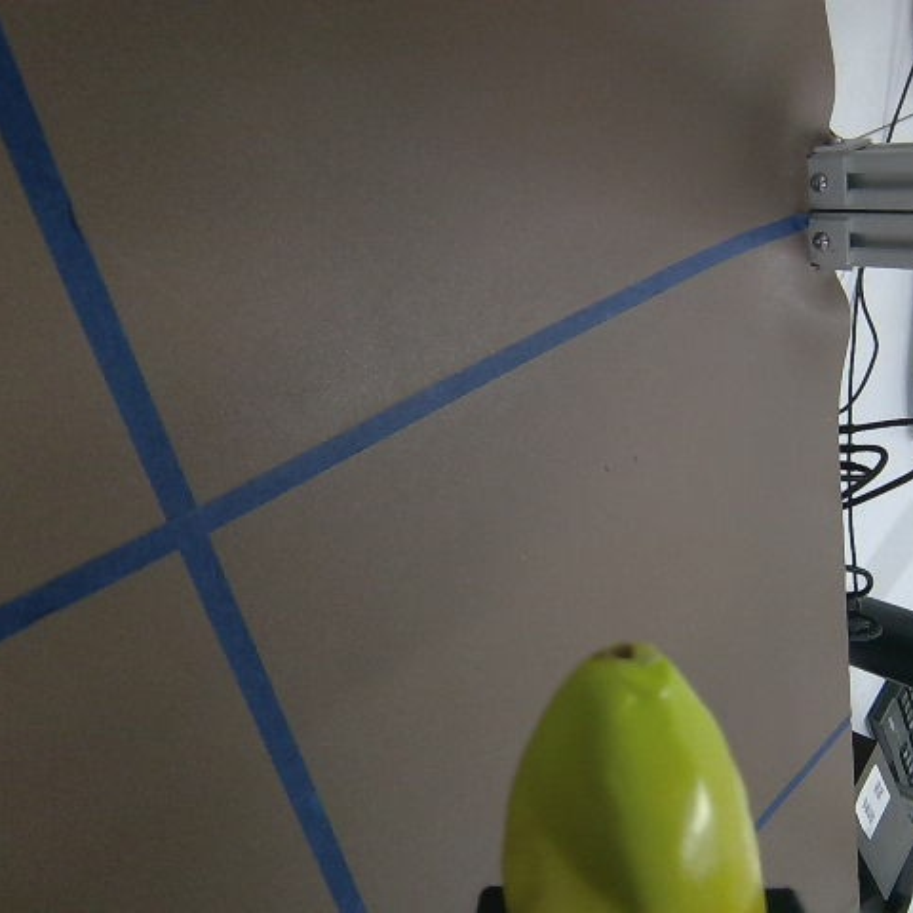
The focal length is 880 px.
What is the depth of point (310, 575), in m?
0.318
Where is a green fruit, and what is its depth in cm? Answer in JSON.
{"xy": [628, 809], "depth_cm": 14.0}
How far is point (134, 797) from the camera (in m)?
0.286
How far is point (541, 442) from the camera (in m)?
0.387
